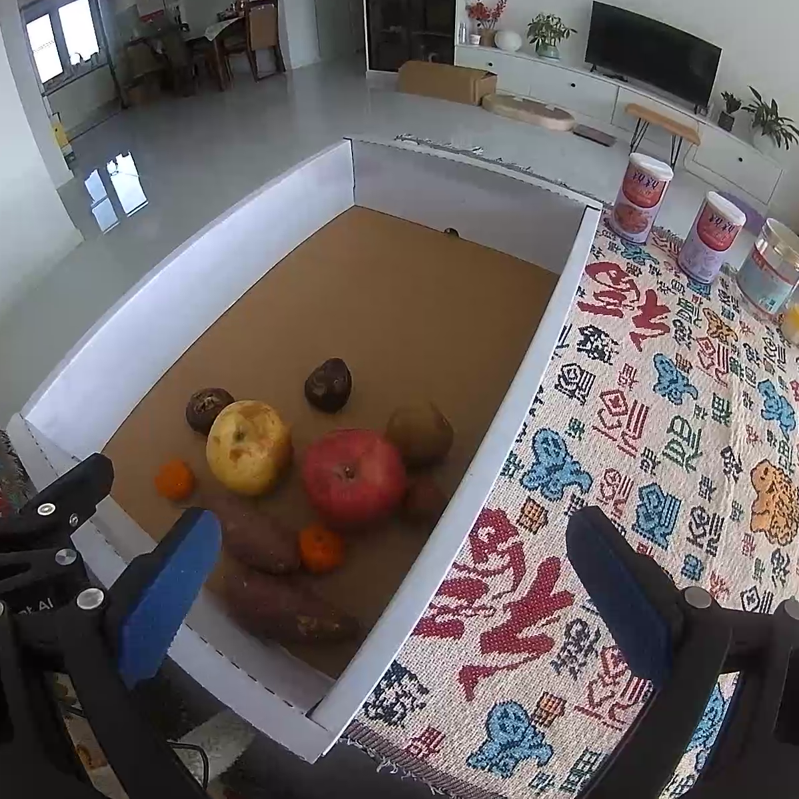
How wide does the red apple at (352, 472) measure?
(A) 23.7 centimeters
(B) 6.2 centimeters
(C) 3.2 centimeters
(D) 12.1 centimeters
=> (B) 6.2 centimeters
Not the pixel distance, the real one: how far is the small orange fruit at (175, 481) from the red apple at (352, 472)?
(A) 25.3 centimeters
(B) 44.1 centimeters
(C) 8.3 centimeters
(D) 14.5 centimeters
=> (D) 14.5 centimeters
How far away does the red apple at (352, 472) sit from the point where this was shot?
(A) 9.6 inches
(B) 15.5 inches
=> (A) 9.6 inches
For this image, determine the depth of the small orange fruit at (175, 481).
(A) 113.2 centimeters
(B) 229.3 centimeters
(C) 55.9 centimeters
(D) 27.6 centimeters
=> (D) 27.6 centimeters
